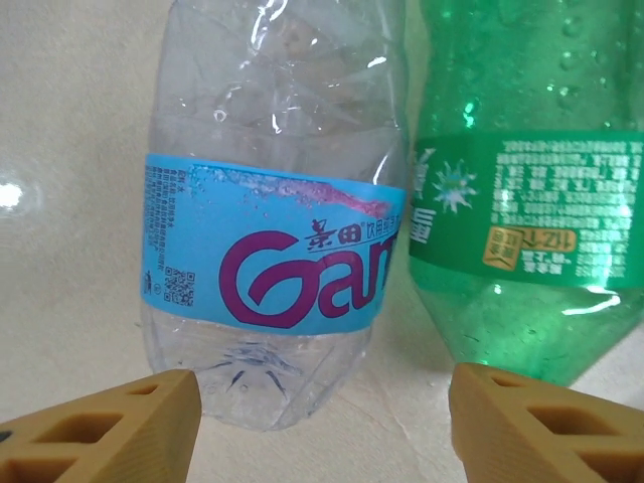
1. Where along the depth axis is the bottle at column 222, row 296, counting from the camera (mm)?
91 millimetres.
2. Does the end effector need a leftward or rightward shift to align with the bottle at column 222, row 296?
Left.
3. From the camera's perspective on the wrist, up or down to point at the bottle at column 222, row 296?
Up.
